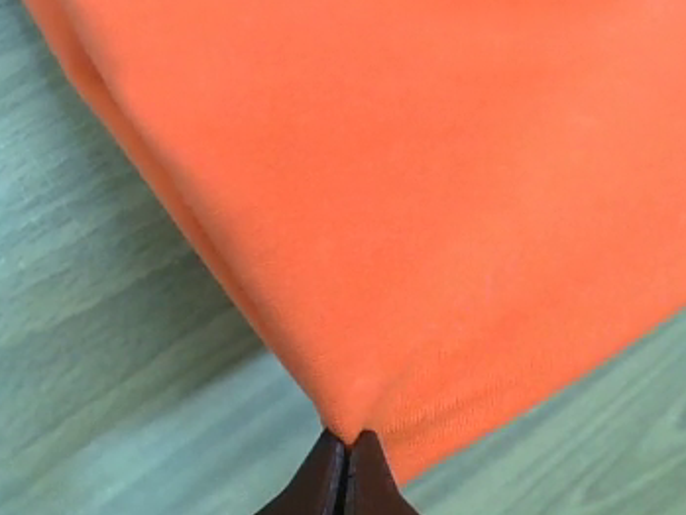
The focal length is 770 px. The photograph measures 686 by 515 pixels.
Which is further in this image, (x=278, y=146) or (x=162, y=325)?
(x=162, y=325)

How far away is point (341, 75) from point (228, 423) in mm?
91

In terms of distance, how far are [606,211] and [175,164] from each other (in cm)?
9.3

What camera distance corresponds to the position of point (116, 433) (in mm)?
189

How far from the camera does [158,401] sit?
19.2 cm

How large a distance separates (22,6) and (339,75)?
6.9 cm

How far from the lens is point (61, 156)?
0.179 meters

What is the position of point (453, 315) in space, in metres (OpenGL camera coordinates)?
(0.022, -0.012, -0.153)

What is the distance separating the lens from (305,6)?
0.595 ft

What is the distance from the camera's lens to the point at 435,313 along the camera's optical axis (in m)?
0.153

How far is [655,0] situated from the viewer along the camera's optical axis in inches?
7.52

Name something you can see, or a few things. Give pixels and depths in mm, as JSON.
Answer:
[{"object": "orange t-shirt", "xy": [494, 122], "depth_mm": 179}]

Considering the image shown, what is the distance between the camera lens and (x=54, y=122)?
0.582 feet

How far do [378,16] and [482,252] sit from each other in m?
0.064

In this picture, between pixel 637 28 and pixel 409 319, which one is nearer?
pixel 409 319

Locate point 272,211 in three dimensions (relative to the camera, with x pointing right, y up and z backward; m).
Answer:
(-0.014, 0.009, -0.162)

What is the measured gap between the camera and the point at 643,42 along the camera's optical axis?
0.611 feet

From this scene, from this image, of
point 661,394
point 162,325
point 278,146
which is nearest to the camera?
point 278,146
